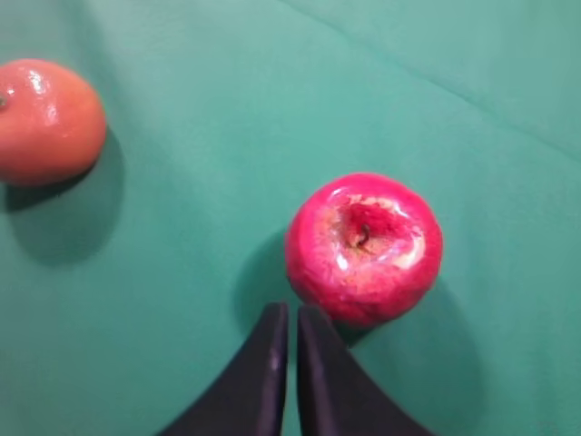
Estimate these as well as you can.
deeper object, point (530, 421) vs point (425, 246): Point (530, 421).
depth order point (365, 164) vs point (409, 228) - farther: Point (365, 164).
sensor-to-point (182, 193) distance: 289 mm.
